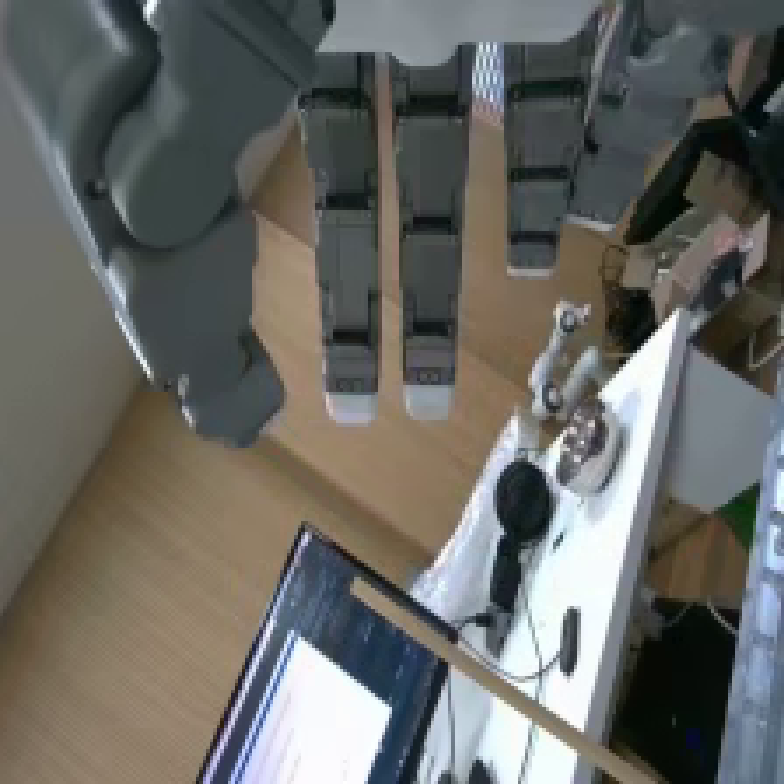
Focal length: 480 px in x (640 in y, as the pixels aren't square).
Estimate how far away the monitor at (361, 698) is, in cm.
81.8
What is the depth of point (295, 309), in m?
2.733
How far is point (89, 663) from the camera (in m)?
2.282
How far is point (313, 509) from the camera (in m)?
2.535
